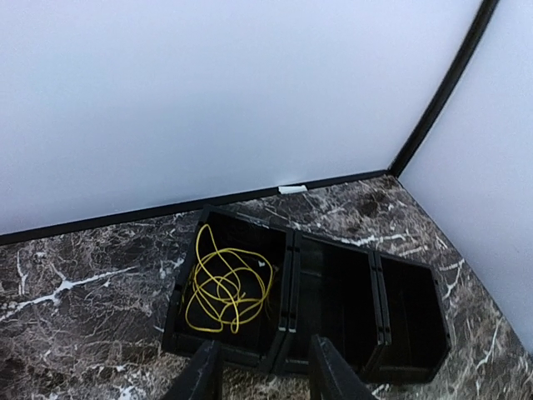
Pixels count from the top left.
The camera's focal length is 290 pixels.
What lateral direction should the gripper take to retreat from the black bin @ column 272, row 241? left
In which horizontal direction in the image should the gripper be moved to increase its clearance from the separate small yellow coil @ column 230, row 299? right
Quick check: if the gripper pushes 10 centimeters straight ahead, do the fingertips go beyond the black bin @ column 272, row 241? No.
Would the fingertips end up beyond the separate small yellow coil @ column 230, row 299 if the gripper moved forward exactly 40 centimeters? Yes.
